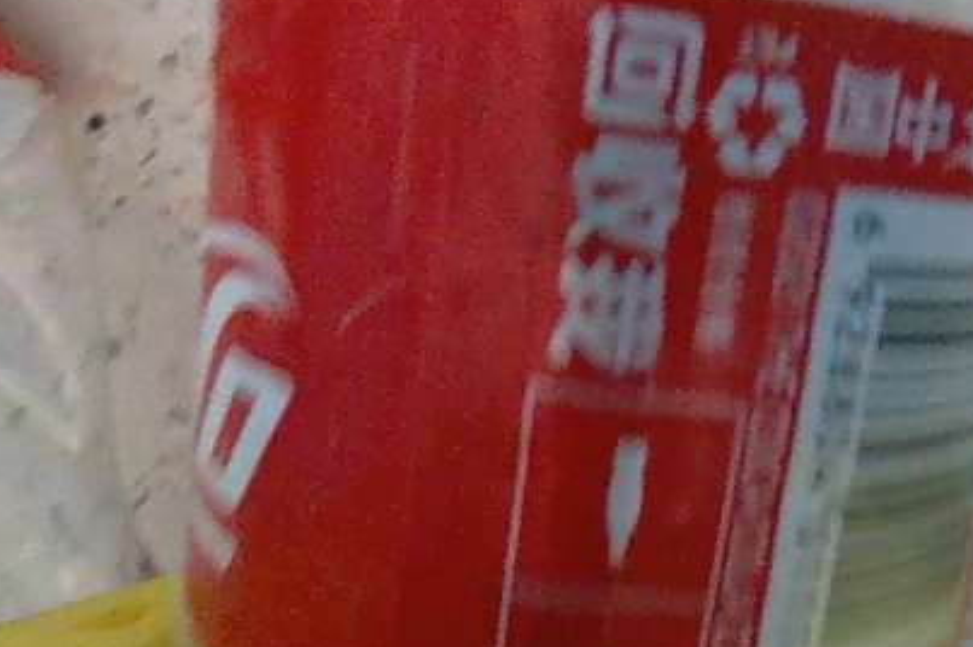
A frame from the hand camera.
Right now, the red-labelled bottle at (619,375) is 2 in from the gripper tips.
